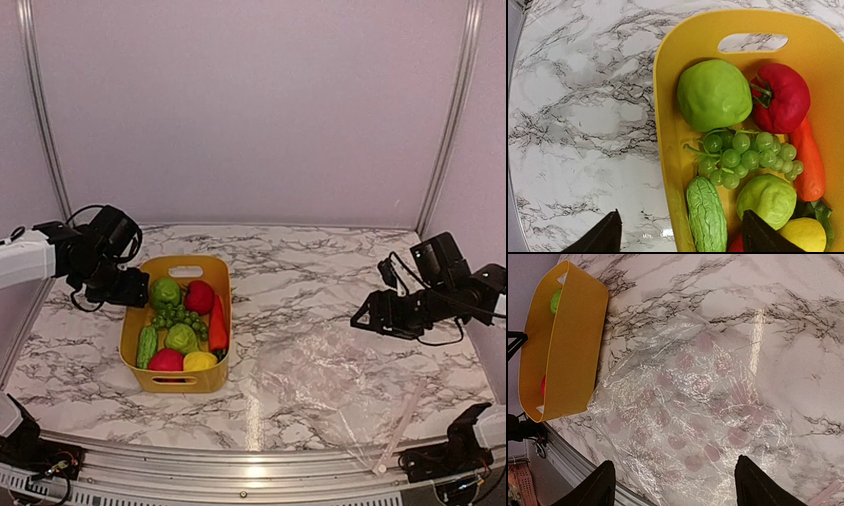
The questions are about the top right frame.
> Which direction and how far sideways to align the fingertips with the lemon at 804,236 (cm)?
It comes to 14.7 centimetres right.
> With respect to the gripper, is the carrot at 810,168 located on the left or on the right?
Looks like right.
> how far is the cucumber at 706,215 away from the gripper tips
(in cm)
9.1 centimetres in a straight line.
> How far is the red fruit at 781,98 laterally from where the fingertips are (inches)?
My estimate is 4.0 inches right.
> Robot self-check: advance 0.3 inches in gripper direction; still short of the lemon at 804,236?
yes
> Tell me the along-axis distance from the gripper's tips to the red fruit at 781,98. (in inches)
3.7 inches ahead.
